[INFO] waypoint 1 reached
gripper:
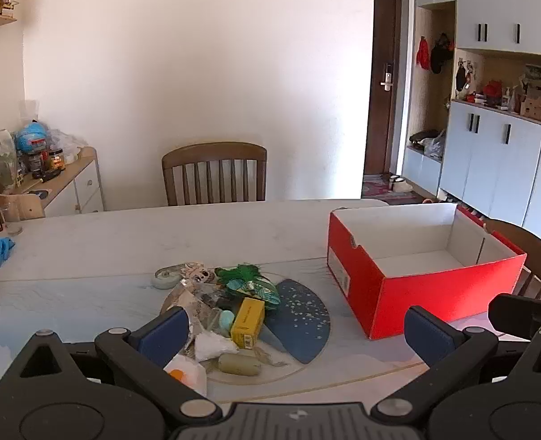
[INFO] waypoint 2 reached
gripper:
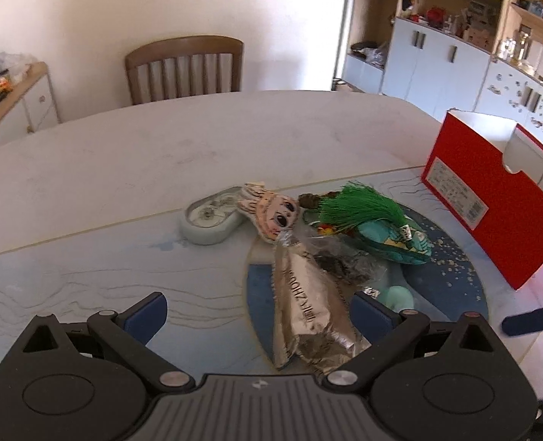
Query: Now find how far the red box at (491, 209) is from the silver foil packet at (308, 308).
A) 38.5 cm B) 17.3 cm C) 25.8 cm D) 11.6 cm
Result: C)
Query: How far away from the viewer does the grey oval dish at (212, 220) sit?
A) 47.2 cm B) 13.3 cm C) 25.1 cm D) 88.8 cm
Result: C)
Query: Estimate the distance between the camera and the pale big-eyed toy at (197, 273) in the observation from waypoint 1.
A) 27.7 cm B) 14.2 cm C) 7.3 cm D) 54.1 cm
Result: D)
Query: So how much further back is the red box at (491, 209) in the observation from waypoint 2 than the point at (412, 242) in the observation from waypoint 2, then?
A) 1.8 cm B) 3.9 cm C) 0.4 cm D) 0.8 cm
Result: B)
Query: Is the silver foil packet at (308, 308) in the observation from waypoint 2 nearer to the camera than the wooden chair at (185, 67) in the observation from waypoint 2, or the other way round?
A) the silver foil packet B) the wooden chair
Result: A)
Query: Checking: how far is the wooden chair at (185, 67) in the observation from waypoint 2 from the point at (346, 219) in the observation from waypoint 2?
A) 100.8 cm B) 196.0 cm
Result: A)
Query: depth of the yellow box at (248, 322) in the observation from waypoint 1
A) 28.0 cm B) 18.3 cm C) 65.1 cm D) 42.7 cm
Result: D)
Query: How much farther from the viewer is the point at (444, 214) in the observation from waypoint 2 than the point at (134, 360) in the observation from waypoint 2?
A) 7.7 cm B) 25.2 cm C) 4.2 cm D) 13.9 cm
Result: B)
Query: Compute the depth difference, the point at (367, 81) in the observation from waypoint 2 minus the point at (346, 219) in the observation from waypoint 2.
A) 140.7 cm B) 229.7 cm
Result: B)
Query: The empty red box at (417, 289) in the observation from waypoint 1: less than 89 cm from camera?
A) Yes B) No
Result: A)
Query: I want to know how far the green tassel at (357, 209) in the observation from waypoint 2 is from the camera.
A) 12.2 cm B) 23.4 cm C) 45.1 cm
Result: B)
